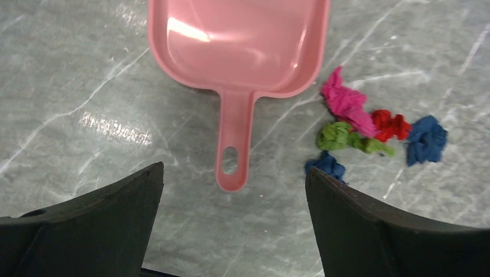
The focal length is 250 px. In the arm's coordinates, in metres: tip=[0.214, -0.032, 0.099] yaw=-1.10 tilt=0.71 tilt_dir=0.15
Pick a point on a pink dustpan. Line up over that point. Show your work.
Pink dustpan: pixel (235, 47)
Where the gripper would land: (213, 138)
Error right in the image ≈ 0.020 m
Error up in the image ≈ 0.082 m
Image right, in the arm's axes = (cos(yaw), sin(yaw)) = (cos(-1.10), sin(-1.10)) = (0.454, -0.891)
Image up, in the arm's axes = (-sin(yaw), cos(yaw)) = (0.891, 0.454)
Move = error right * image right + error up * image up = 0.020 * (0.454, -0.891) + 0.082 * (0.891, 0.454) = (0.082, 0.019) m
Target = tip + move = (0.214, -0.032) + (0.082, 0.019) = (0.296, -0.013) m
Length of the move = sqrt(0.082^2 + 0.019^2) = 0.084 m
Already lined up (within 0.02 m)? 0.084 >= 0.02, so no
